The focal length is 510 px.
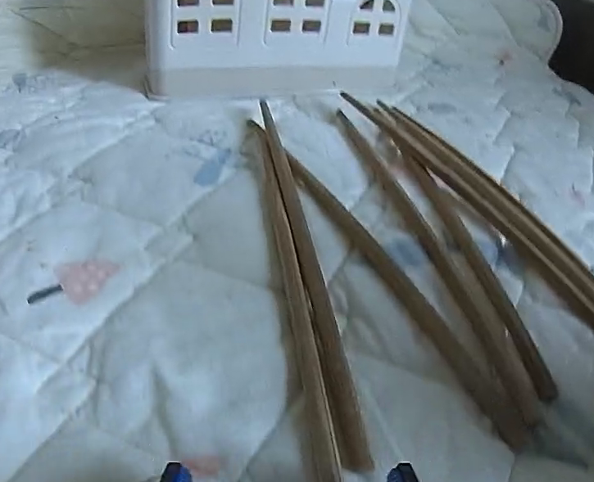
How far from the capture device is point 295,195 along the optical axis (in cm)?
24.2

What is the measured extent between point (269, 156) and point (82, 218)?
0.346 ft

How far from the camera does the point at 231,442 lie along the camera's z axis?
142 millimetres

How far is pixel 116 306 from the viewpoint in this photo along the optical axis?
18.0 centimetres

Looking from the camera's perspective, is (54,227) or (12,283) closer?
(12,283)

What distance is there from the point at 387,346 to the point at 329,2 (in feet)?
0.835

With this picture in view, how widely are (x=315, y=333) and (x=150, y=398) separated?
2.46 inches

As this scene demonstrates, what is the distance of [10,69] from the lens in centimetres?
38.0

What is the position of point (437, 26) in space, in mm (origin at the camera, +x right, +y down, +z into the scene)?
(151, -243, 510)

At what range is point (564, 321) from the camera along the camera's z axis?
0.666 ft

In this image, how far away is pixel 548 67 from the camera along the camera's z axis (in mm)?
591

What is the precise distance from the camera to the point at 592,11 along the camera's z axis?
22.05 inches

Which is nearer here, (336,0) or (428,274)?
(428,274)

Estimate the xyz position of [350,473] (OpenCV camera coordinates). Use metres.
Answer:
(0.016, 0.068, 0.137)

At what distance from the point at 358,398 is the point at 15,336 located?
125 millimetres

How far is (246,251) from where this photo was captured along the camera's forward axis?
212mm

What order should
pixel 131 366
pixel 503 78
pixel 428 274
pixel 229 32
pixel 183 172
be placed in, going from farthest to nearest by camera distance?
pixel 503 78 > pixel 229 32 > pixel 183 172 > pixel 428 274 > pixel 131 366

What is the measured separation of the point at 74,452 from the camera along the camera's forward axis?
0.431 feet

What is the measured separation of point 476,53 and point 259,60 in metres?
0.316

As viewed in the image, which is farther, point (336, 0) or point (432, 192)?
point (336, 0)

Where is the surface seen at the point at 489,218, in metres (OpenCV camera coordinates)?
(0.100, -0.015, 0.253)

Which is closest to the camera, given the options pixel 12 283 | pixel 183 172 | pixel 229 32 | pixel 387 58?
pixel 12 283

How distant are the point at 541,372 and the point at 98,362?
0.162m
